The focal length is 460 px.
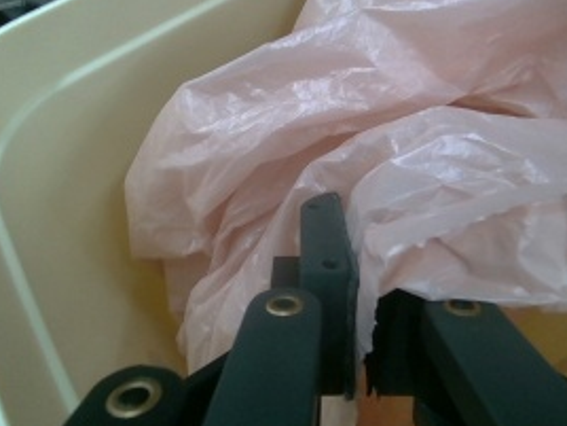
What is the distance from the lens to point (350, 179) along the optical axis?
10.8cm

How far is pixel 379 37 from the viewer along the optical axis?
4.84 inches

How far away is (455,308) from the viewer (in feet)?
0.237

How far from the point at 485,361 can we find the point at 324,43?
0.097m

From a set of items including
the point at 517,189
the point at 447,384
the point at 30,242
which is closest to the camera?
the point at 447,384

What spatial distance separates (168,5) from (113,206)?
74 millimetres

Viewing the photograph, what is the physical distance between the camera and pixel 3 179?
0.130 m

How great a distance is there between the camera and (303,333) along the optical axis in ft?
0.214

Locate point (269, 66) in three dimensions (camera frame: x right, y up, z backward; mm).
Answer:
(-4, 42, -132)

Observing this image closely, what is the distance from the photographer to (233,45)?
170 mm

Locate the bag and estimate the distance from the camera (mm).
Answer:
(491, 162), 88 mm

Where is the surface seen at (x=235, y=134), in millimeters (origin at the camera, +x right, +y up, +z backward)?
(-13, 21, -125)

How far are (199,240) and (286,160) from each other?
3.9 cm

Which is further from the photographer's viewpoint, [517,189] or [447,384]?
[517,189]

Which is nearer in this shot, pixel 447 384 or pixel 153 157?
pixel 447 384

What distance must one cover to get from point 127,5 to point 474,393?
0.140 metres

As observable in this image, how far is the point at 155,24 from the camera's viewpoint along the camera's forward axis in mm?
149

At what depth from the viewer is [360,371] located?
81mm
